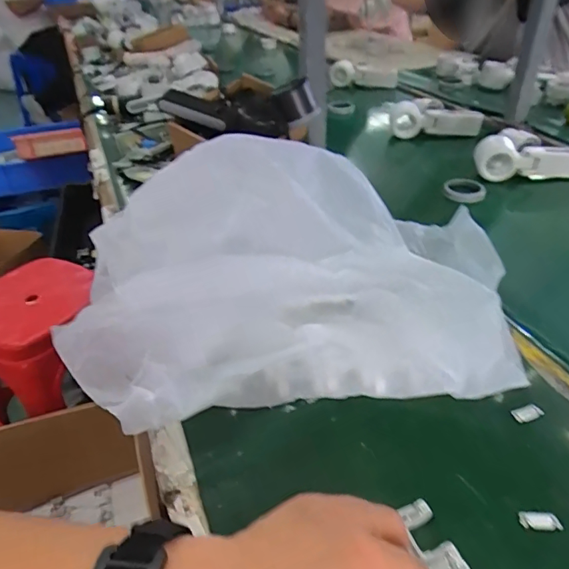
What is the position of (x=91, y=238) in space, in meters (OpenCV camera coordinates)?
(-0.196, -0.046, 0.476)

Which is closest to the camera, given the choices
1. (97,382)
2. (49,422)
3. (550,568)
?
(550,568)

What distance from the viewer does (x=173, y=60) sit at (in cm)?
106.1

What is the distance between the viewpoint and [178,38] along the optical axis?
1273 millimetres

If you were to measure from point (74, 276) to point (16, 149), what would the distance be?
1.250 meters

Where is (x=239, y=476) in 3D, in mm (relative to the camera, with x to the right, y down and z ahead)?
(-32, 138, 337)

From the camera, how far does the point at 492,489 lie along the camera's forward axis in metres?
0.322

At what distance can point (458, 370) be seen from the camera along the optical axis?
0.376 meters

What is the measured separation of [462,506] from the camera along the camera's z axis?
312 mm

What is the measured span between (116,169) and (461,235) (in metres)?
0.571

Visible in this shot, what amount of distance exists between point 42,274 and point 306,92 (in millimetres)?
788

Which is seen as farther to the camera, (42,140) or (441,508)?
(42,140)

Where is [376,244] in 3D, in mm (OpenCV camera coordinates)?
(92, -40, 466)

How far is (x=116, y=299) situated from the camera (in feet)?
1.254

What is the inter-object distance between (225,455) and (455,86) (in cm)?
109.6

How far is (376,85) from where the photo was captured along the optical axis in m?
1.233

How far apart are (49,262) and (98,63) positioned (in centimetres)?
76.2

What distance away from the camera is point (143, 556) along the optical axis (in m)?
0.232

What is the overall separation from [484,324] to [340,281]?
13.0cm

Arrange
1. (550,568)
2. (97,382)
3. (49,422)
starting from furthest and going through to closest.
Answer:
(49,422), (97,382), (550,568)

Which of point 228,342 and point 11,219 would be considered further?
point 11,219

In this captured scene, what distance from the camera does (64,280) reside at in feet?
3.566

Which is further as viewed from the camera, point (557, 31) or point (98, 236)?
point (557, 31)
